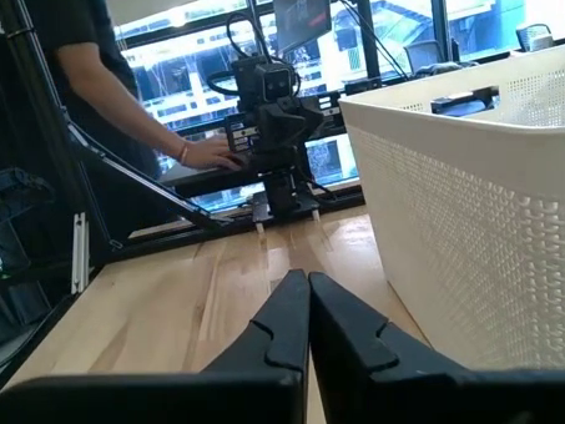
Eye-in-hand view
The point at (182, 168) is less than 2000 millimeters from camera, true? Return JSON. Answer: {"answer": true}
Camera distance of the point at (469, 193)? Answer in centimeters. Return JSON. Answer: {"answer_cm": 19.1}
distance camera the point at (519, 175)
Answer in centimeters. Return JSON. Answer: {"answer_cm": 14.6}
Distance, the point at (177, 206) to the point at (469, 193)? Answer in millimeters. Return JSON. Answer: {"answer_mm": 645}
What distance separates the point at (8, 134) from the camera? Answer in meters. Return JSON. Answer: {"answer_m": 2.499}
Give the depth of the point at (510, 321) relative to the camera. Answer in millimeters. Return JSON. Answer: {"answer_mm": 190}
